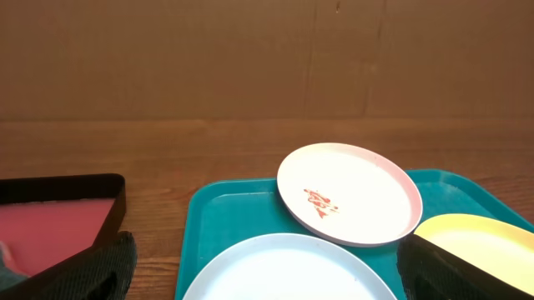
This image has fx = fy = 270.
The plate located at (351,196) lies ahead of the gripper tips, along the gripper axis, by 23.7 centimetres.
Measured at the fingertips, my distance to the teal tray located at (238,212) is 25.9 centimetres.
To line the gripper up with the plate located at (351,196), it needs to move 11.5 centimetres to the right.
